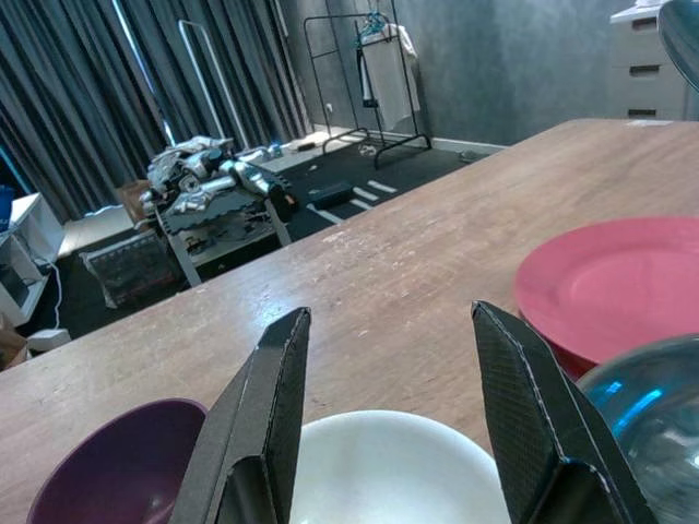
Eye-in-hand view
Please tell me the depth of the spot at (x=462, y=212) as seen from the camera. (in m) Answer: 0.555 metres
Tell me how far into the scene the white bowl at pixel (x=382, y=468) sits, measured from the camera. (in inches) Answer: 9.0 inches
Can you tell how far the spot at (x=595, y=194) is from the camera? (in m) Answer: 0.509 metres
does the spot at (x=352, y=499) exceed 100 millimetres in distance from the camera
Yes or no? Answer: Yes
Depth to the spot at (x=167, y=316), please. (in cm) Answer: 49.6 centimetres
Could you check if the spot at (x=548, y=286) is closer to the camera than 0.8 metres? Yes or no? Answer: Yes
